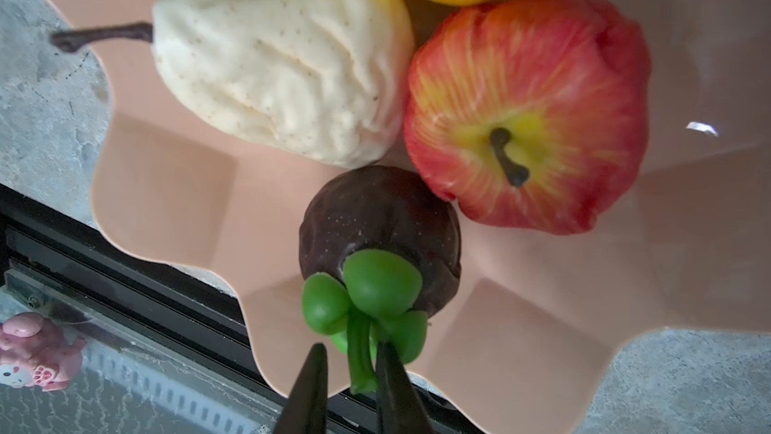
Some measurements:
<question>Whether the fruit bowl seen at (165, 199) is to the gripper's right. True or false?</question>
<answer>false</answer>
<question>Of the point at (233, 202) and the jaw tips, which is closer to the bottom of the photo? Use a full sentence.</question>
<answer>The jaw tips are closer to the bottom edge than the point at (233, 202).</answer>
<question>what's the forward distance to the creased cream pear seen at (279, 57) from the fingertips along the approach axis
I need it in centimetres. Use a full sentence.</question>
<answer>Along the tool axis, the creased cream pear seen at (279, 57) sits beyond the tool tip by 2.0 cm.</answer>
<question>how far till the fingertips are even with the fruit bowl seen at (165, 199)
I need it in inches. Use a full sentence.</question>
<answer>The remaining forward travel before the fingers are even with the fruit bowl seen at (165, 199) is 2.1 in.</answer>
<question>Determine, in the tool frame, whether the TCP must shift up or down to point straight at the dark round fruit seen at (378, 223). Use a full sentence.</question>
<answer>To aim directly at the dark round fruit seen at (378, 223), the end effector must shift, in its own frame, up.</answer>
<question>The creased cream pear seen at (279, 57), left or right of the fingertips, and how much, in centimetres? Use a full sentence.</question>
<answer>The left/right displacement of the creased cream pear seen at (279, 57) relative to the tool tip is 1.6 cm left.</answer>
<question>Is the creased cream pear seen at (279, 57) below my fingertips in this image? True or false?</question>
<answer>False.</answer>
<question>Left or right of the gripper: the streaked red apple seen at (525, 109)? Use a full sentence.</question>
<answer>Relative to the gripper, the streaked red apple seen at (525, 109) is on the right.</answer>
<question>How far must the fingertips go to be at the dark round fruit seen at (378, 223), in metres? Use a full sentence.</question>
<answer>The dark round fruit seen at (378, 223) lies roughly 0.041 m from the fingertips.</answer>
